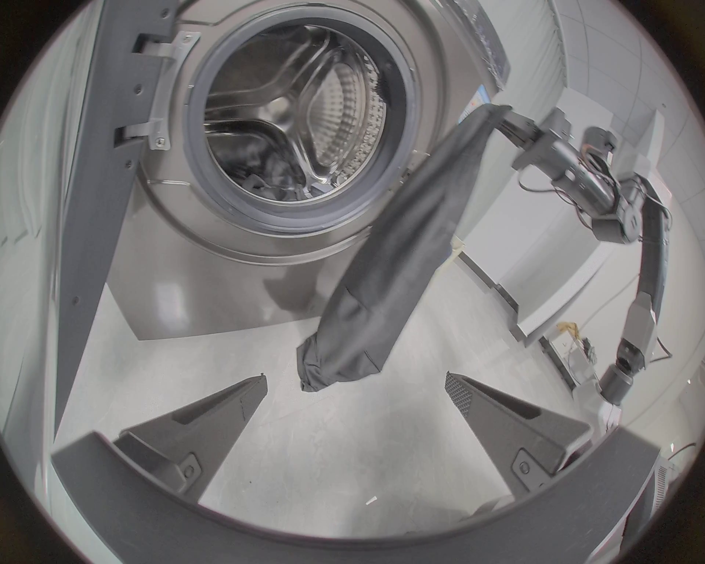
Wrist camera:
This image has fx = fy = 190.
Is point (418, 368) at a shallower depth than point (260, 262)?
no

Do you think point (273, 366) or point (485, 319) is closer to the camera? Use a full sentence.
Measured from the camera, the closer of point (273, 366) and point (485, 319) is point (273, 366).

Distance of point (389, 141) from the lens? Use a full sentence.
From where the picture was taken, point (389, 141) is about 29.0 centimeters away.

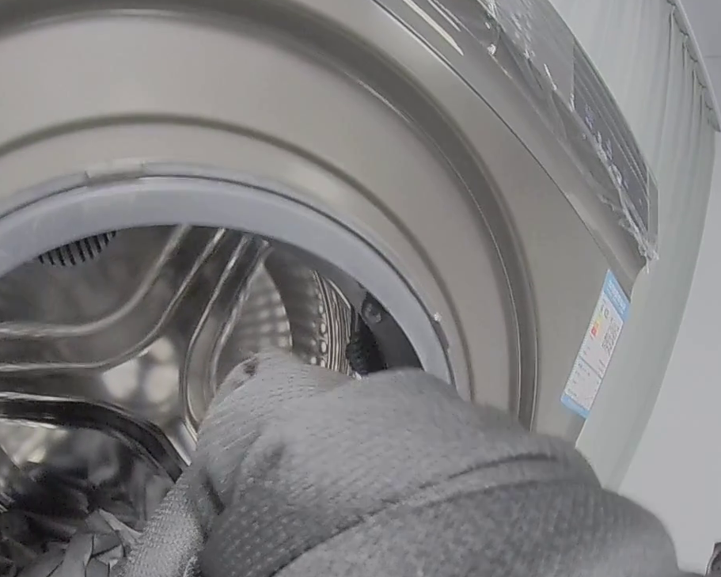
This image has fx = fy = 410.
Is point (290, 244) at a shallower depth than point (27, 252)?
no

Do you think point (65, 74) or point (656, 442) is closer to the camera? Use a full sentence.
Measured from the camera, the closer of point (65, 74) and point (656, 442) is point (65, 74).

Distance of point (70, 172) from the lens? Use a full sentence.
From where the picture was taken, point (70, 172) is about 12.1 centimeters away.

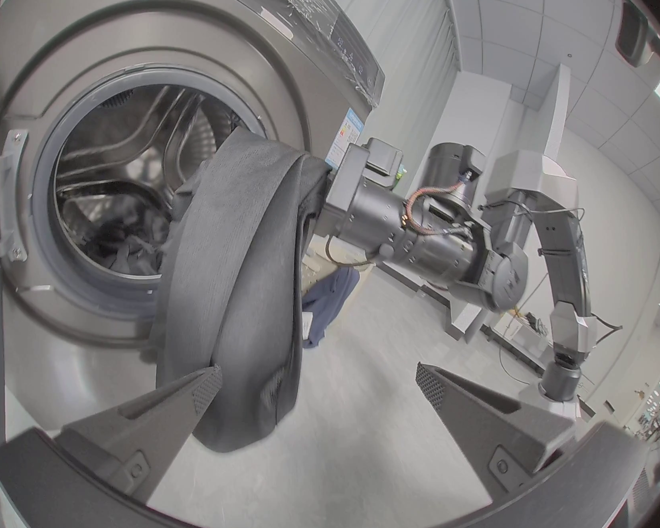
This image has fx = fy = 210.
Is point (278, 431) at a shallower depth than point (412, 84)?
yes

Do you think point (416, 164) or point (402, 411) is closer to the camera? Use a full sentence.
Measured from the camera, the closer of point (416, 164) and point (402, 411) is point (402, 411).

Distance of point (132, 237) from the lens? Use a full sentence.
From where the picture was taken, point (132, 237) is about 37.4 centimeters away.

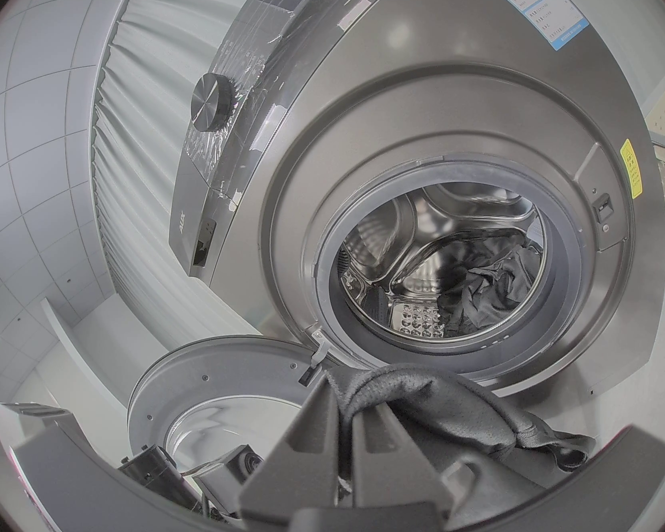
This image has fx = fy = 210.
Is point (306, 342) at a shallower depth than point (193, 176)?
no

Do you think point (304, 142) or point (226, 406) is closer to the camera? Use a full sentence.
Measured from the camera, the closer of point (304, 142) and point (226, 406) is point (304, 142).

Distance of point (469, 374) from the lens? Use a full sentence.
From where the picture was taken, point (469, 374) is about 25.9 centimeters away.

